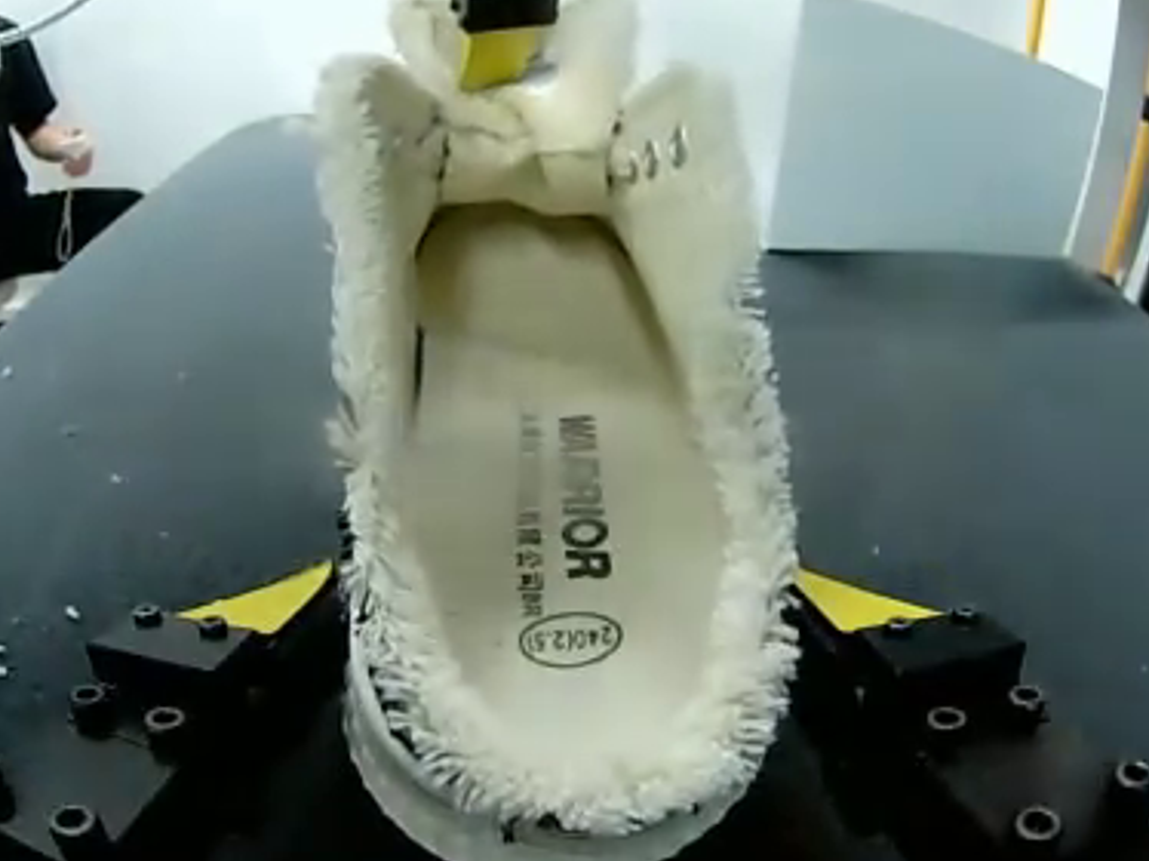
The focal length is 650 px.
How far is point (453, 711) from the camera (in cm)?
7.3
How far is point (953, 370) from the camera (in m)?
0.233
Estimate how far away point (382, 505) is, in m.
0.090
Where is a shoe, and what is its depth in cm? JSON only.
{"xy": [569, 567], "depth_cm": 11.6}
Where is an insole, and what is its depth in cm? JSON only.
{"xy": [554, 496], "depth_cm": 13.2}
